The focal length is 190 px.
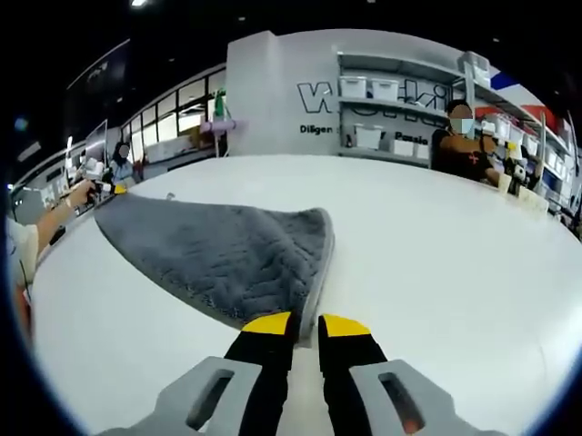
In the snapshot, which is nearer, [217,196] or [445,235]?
[445,235]

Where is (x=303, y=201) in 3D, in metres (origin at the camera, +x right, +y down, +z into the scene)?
(0.002, -0.046, 0.347)

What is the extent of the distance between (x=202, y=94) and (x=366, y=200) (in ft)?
14.363

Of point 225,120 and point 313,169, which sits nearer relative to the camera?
point 313,169

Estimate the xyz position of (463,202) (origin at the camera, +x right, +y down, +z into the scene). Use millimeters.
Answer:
(422, -64, 369)

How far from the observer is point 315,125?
2368 mm

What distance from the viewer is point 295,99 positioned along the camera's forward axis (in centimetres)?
224.5

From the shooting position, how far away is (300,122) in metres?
2.389

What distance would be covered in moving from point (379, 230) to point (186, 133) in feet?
10.480

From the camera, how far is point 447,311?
0.121m

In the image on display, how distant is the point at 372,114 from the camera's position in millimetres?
2074

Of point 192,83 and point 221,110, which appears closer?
point 221,110

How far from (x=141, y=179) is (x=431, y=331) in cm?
316.8

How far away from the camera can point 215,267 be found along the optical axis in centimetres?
17.2

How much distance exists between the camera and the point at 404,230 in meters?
0.252

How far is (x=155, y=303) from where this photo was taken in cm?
13.1

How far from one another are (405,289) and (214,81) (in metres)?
4.377
